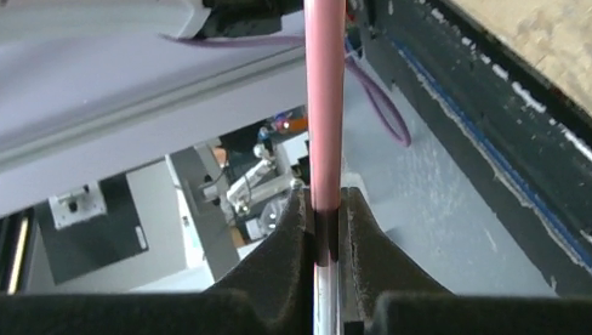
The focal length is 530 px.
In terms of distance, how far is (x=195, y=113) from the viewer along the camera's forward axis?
0.894 metres

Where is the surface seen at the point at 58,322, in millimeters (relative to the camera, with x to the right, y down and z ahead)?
(-15, 10, 34)

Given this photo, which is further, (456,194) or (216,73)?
(216,73)

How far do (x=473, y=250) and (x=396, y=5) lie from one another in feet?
0.660

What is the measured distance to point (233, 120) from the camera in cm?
93.4

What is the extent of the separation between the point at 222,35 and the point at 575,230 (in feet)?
1.099

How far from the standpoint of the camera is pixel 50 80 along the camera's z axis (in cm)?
80.5

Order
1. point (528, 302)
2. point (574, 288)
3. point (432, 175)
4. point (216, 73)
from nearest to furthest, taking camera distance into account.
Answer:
point (528, 302)
point (574, 288)
point (432, 175)
point (216, 73)

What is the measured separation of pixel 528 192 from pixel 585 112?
0.252 feet

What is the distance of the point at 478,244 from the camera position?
0.397 metres

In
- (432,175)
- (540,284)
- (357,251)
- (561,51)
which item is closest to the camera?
(357,251)

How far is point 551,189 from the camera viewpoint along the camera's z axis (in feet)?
0.853

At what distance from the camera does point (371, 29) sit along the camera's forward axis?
1.468ft

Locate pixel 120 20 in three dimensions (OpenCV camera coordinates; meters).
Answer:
(-0.135, -0.115, 0.413)

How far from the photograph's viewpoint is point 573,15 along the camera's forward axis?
19.6 cm

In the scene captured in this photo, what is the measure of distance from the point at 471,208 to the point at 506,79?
0.142 metres

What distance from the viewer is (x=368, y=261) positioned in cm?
8.9

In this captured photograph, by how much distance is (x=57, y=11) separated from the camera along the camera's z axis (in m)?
0.378

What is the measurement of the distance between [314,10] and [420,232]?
532 mm

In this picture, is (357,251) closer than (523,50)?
Yes

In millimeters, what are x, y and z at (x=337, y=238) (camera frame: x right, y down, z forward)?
(8, 14, 102)

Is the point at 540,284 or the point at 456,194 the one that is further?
the point at 456,194

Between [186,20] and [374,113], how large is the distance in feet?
0.801
